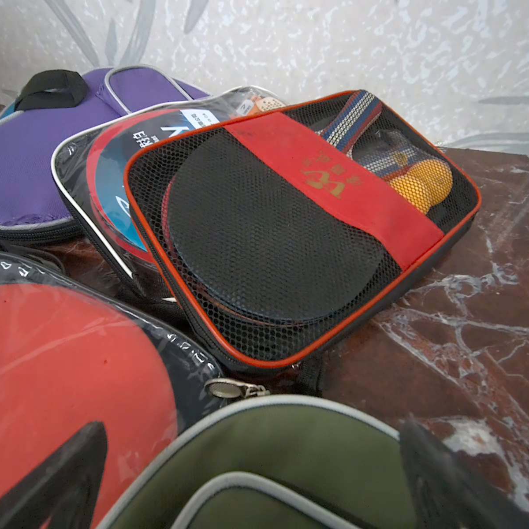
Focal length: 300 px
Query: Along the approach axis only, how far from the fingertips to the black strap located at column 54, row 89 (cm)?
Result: 25.5 cm
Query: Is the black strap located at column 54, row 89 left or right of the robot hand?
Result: left
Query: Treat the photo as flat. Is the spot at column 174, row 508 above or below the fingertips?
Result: below
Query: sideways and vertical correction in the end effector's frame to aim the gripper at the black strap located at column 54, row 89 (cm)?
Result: left: 18.7 cm, up: 10.2 cm
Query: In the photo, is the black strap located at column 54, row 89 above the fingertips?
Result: yes
